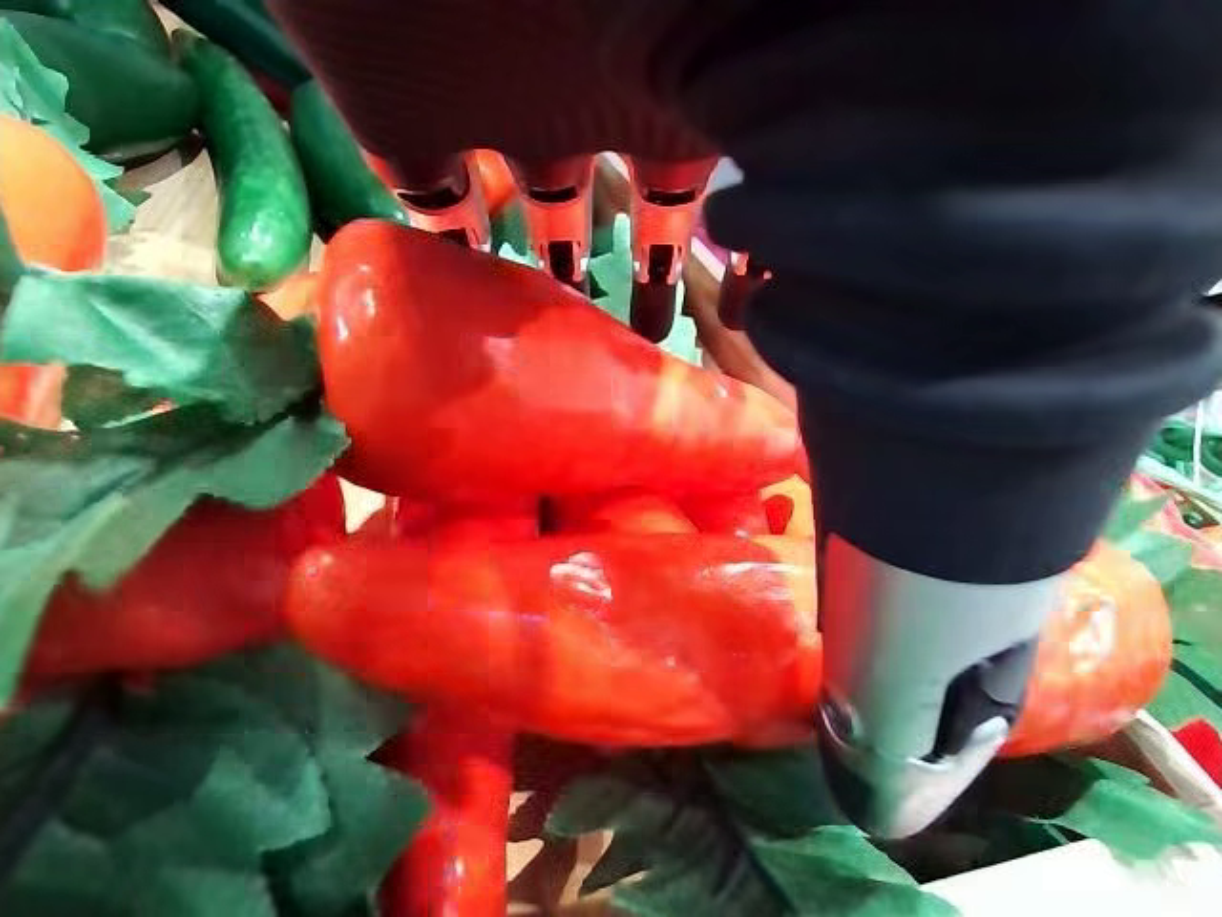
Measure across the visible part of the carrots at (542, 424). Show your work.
Physical size ≈ 3.7 cm
Edges: (518, 500), (584, 300)
Size in pixels = √((584 - 518)² + (500 - 300)²) = 211 px
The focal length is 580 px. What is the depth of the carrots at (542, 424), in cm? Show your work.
Depth = focal length · physical size / size in pixels = 580 · 3.7 / 211 = 10.2 cm
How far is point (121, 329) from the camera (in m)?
0.085
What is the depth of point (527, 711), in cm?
9.0
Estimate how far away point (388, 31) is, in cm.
6.4
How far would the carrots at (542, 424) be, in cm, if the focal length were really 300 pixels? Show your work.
Depth = focal length · physical size / size in pixels = 300 · 3.7 / 211 = 5.3 cm
